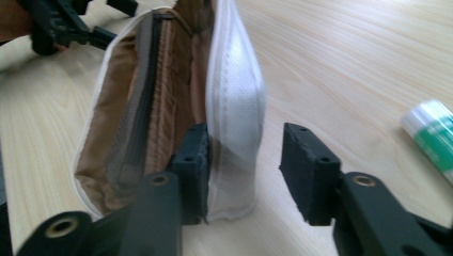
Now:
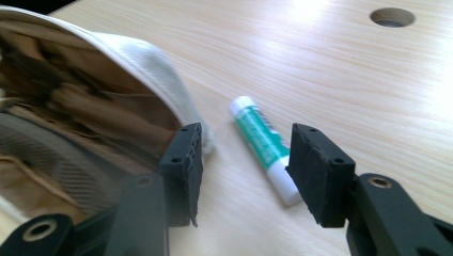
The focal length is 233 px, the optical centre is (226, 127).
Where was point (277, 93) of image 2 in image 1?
out of view
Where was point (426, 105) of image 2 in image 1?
out of view
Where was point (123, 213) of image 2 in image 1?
on the gripper
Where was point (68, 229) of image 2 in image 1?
on the gripper
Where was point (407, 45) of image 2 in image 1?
out of view
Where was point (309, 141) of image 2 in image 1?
on the gripper
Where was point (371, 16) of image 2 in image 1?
out of view
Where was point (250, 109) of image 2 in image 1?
[450, 121]
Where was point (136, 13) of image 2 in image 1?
out of view
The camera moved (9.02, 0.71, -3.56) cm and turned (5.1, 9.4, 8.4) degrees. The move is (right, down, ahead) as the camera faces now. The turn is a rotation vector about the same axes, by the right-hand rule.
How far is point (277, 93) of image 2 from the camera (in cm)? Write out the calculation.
Same point in image 1: out of view, so can't triangulate
Depth by eye: about 24.1 cm
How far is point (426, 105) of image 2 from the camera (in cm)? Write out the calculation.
Same point in image 1: out of view, so can't triangulate
Depth by eye: about 20.8 cm
